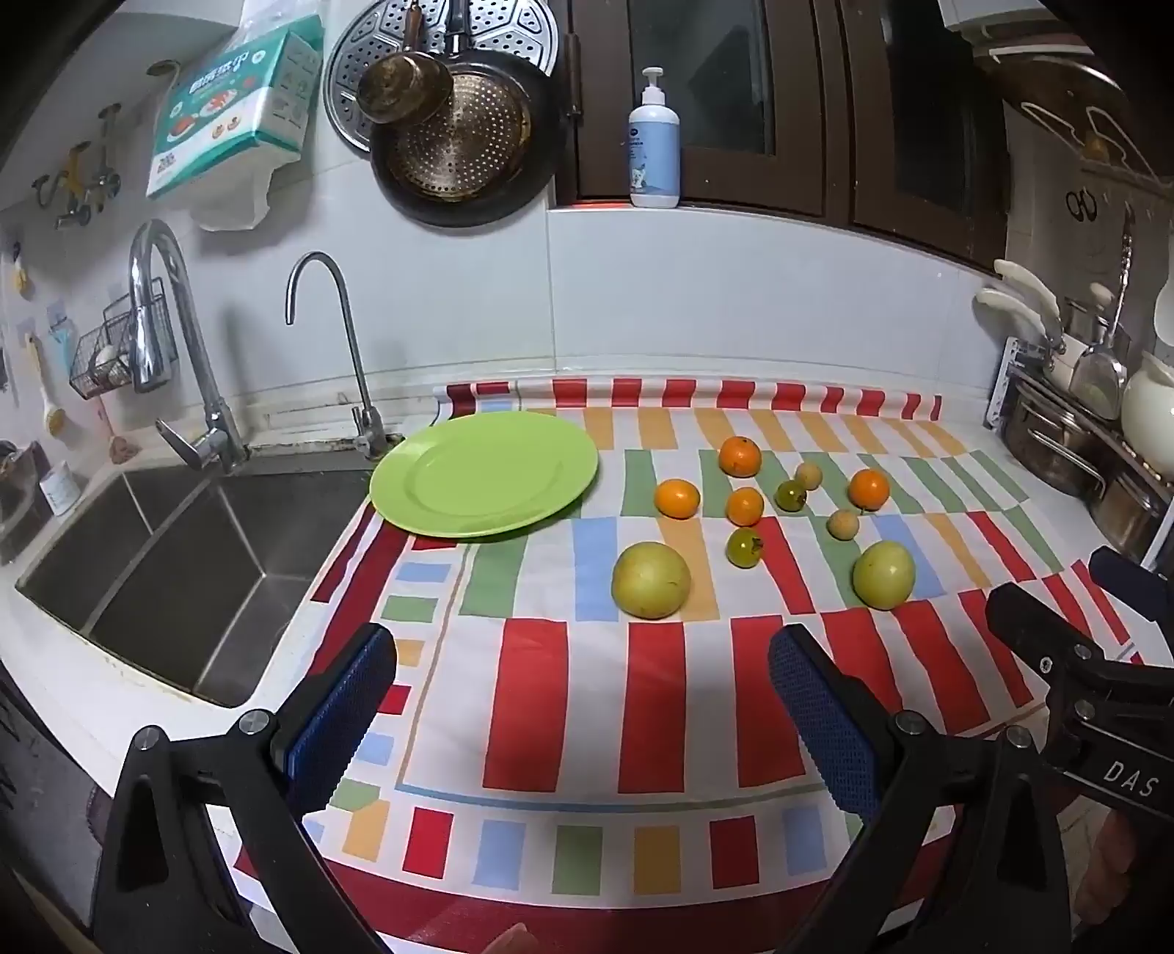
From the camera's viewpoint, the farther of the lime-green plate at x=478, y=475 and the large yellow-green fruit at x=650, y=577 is the lime-green plate.
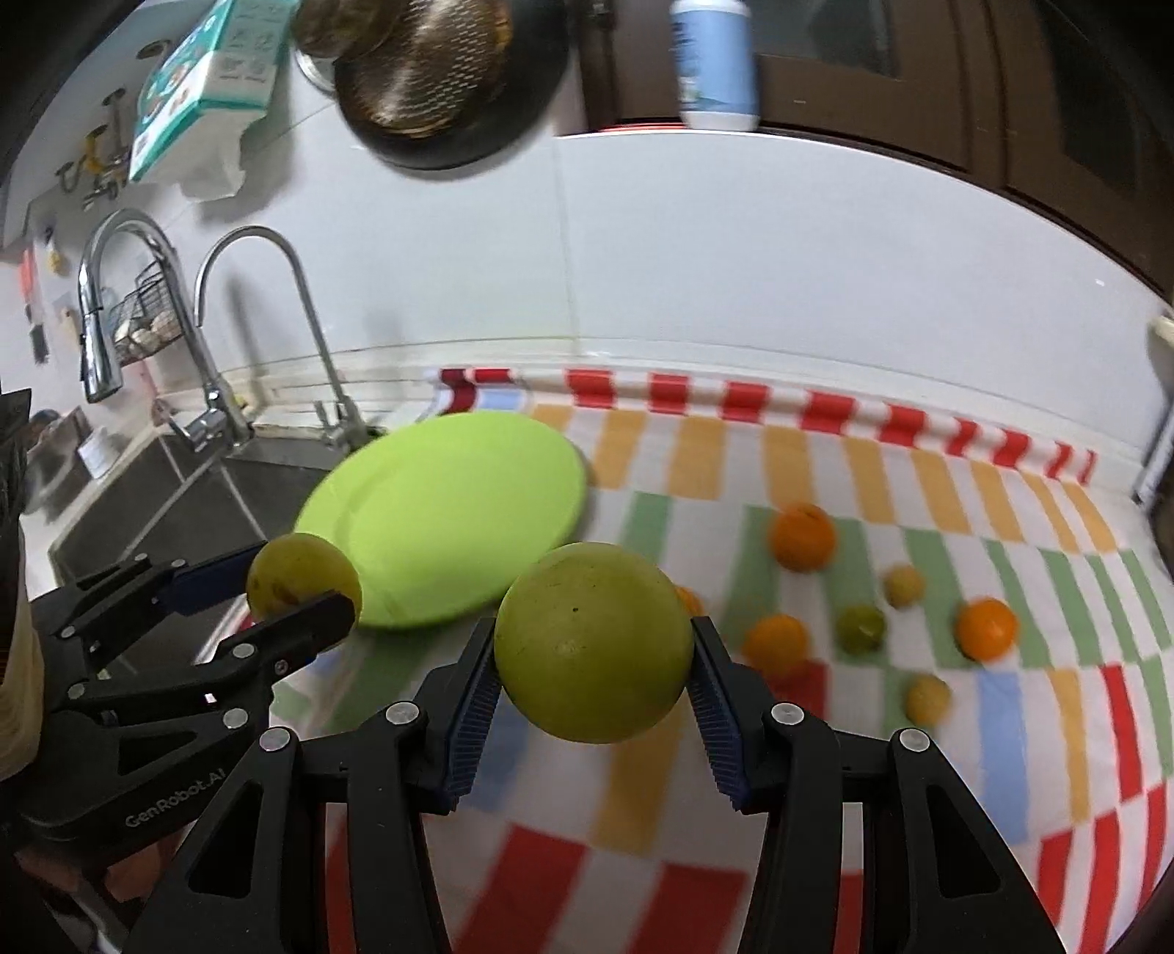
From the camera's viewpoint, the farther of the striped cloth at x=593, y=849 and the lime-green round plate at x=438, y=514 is the lime-green round plate.
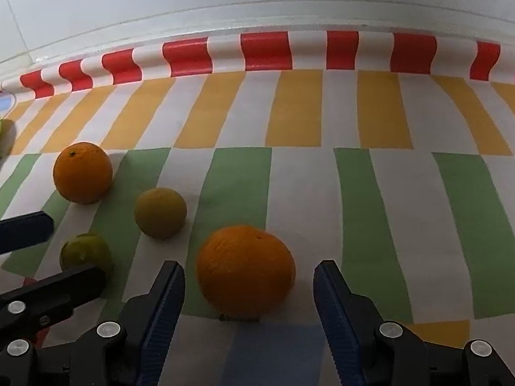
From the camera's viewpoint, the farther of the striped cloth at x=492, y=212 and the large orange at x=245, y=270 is the striped cloth.
